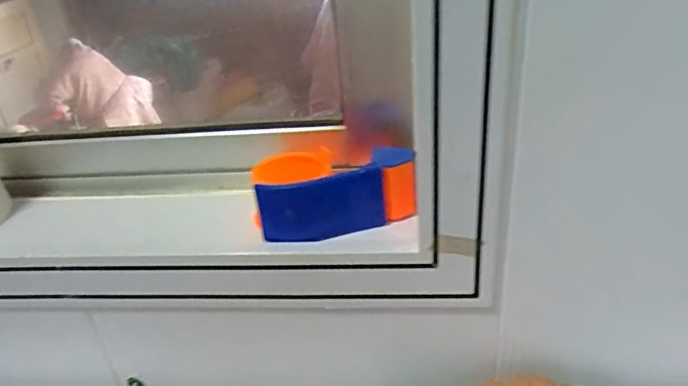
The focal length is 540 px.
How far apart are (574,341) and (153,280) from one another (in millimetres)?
406

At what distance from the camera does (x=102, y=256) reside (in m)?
0.490

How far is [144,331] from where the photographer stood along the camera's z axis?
55.2 centimetres

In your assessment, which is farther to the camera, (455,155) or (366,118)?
(366,118)

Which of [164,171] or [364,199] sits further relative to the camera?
[164,171]

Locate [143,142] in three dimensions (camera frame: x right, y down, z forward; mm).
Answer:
(-217, -54, 575)

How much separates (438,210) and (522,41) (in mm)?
141

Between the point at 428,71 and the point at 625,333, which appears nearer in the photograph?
the point at 428,71

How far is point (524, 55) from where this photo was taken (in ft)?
1.223

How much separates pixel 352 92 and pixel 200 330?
11.29 inches

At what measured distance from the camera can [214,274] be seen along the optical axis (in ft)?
1.596

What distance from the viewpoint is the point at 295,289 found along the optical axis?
1.595ft

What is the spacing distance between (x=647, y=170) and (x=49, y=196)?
0.605 metres

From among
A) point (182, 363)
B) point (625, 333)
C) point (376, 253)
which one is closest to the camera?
point (376, 253)

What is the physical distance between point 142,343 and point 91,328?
0.053m

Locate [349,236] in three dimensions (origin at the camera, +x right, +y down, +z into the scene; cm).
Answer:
(0.5, 4.0, 49.0)

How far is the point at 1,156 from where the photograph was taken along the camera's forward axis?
1.959 ft

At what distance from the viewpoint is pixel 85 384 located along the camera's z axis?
611 millimetres

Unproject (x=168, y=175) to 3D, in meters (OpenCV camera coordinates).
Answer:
(-0.195, -0.020, 0.592)

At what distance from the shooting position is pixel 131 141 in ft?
1.877

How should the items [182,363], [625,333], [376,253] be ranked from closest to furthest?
[376,253] → [625,333] → [182,363]

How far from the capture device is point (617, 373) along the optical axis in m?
0.523

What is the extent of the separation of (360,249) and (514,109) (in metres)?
0.174
